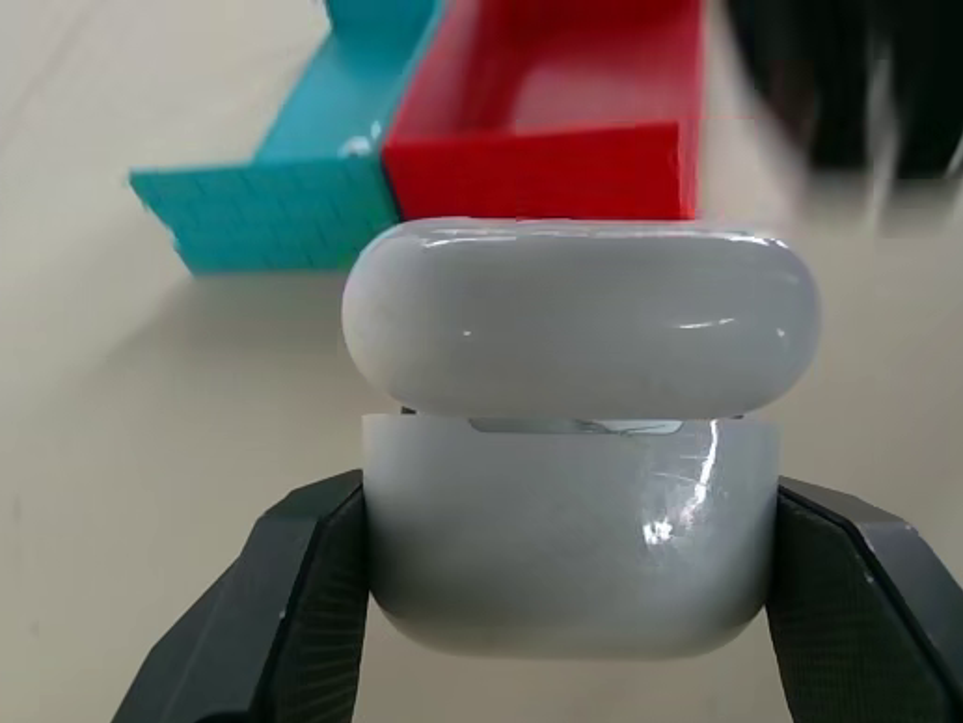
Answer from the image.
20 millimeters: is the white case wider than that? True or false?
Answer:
true
